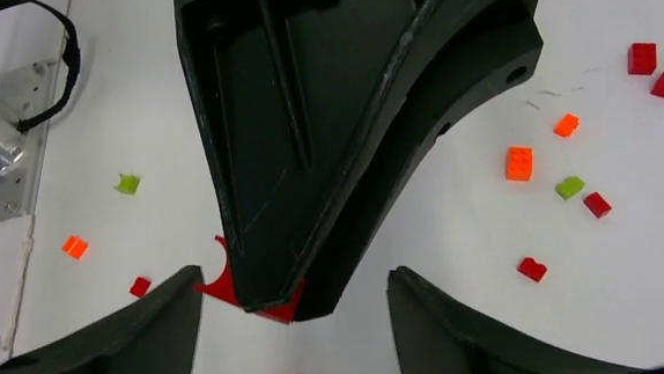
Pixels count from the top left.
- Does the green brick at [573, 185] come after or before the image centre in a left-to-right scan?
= after
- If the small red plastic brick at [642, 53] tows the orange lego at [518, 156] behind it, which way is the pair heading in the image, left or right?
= right
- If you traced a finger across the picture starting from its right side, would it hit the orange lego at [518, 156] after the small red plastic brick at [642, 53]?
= yes
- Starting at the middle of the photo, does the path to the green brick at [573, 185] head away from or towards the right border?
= towards
